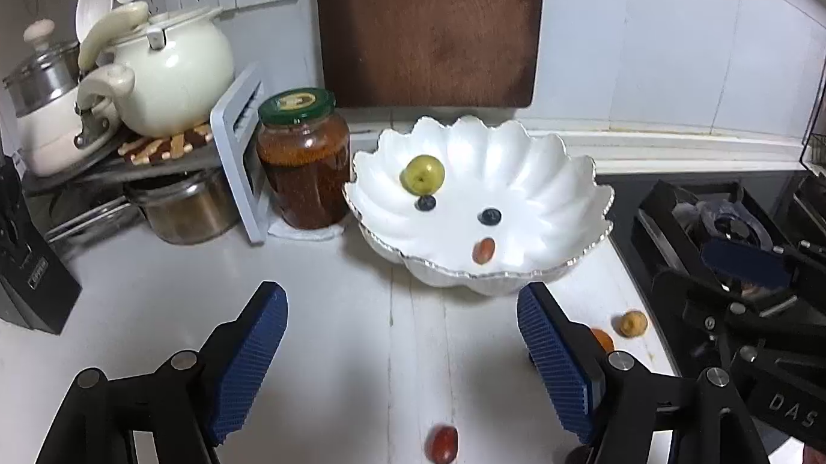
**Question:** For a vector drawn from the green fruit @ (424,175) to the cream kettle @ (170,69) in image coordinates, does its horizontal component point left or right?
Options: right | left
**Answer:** left

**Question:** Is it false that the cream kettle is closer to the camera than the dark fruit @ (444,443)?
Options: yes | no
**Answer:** yes

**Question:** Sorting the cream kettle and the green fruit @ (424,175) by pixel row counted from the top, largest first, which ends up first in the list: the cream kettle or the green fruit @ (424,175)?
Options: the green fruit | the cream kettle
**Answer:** the green fruit

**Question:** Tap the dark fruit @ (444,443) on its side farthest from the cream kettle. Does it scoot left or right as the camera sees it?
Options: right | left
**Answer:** left

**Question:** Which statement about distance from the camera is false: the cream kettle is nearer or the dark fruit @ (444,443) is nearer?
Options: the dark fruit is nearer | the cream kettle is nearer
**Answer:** the cream kettle is nearer

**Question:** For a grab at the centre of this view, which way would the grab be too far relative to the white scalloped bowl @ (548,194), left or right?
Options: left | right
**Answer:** left

